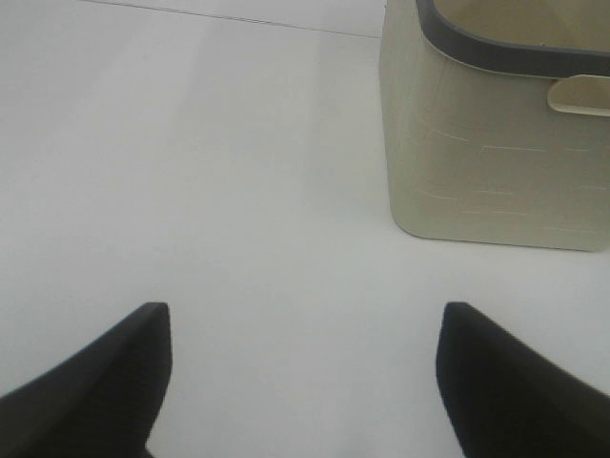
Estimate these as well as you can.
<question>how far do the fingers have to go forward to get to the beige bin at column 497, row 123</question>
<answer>0.230 m</answer>
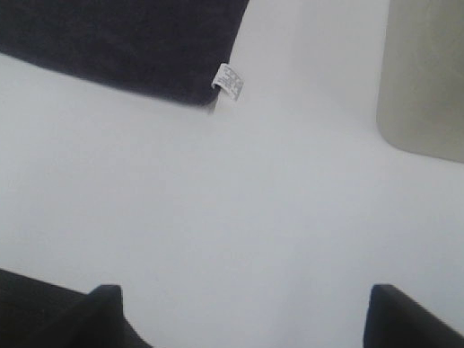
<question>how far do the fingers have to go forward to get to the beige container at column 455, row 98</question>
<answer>0.214 m</answer>
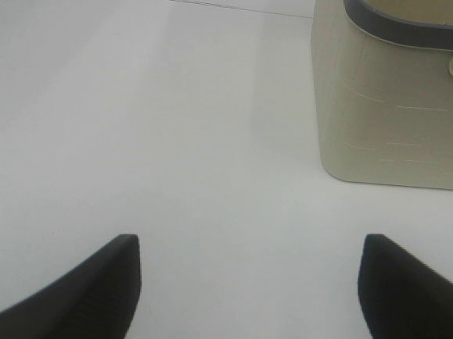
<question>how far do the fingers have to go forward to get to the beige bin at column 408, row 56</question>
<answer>0.214 m</answer>
